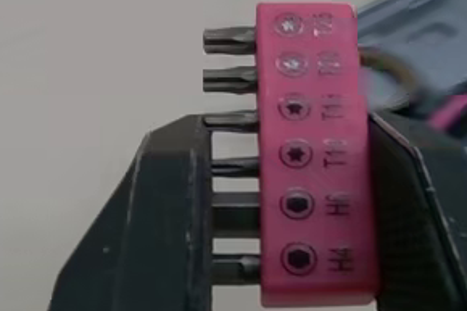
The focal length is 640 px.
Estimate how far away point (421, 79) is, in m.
0.242
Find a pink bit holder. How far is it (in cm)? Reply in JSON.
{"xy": [314, 157], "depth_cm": 8.6}
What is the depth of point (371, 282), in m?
0.079
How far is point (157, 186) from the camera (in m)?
0.070
